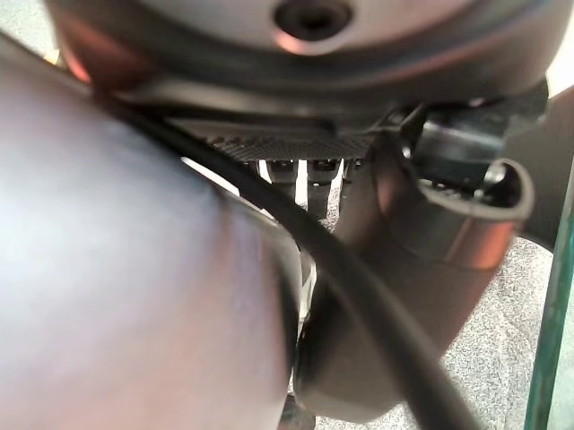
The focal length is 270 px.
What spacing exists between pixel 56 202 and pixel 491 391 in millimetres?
698

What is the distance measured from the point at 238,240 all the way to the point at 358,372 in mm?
52

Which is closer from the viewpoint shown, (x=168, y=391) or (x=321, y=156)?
(x=168, y=391)

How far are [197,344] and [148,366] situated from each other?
1.1 centimetres

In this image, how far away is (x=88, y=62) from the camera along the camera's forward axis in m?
0.05

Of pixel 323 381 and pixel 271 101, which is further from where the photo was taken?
pixel 323 381

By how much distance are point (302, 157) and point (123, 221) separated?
52 mm

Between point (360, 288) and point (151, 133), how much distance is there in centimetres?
5.6

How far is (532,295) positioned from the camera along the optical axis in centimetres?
56.8

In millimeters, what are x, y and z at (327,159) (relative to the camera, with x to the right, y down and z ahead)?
(8, -21, 85)

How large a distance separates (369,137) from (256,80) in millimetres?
29

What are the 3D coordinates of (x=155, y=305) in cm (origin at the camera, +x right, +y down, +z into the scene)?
(-2.8, 1.5, 5.3)

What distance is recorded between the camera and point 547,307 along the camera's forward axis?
21.1 cm

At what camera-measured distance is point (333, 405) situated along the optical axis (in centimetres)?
9.6

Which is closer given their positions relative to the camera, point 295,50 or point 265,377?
point 295,50

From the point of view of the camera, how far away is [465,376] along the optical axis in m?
0.52

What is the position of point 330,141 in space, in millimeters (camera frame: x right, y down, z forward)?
(7, -22, 69)

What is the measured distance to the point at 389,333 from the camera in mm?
52

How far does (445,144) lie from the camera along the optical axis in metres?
0.05

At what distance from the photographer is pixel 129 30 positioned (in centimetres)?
4.5

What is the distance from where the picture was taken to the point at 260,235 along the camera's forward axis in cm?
8.0
